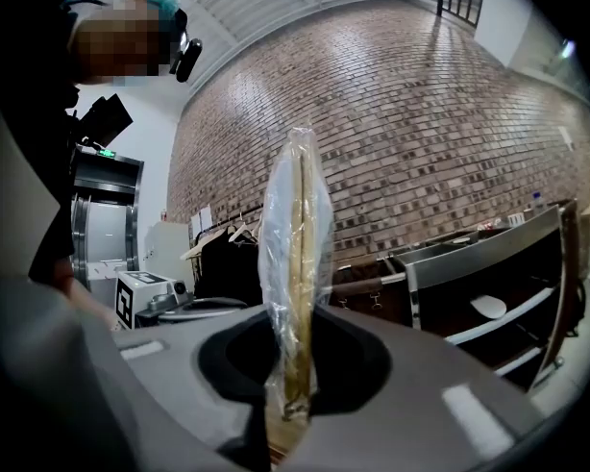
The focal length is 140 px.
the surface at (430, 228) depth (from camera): 65.4 cm
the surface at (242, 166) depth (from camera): 127.2 cm
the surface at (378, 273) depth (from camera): 74.7 cm
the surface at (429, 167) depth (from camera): 64.0 cm
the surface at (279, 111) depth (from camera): 111.6 cm
